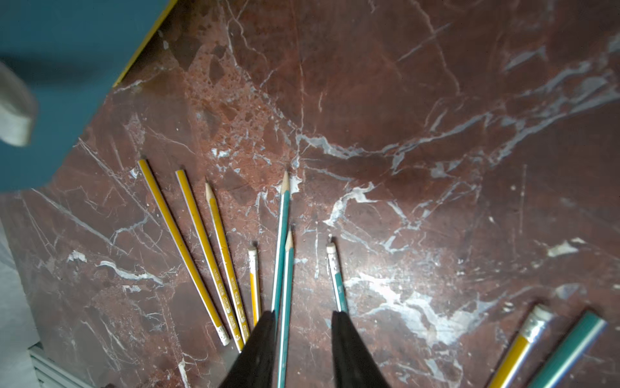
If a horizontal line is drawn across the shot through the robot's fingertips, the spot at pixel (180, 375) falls below it.
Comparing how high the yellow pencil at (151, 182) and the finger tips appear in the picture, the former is higher.
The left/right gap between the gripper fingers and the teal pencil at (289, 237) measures 1.2cm to the left.
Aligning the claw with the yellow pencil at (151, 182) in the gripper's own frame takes 14.7cm to the left and 0.4cm up.
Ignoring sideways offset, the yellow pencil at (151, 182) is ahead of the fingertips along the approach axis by 12.9cm.
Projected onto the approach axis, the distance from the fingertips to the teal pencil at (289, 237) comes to 7.3cm.
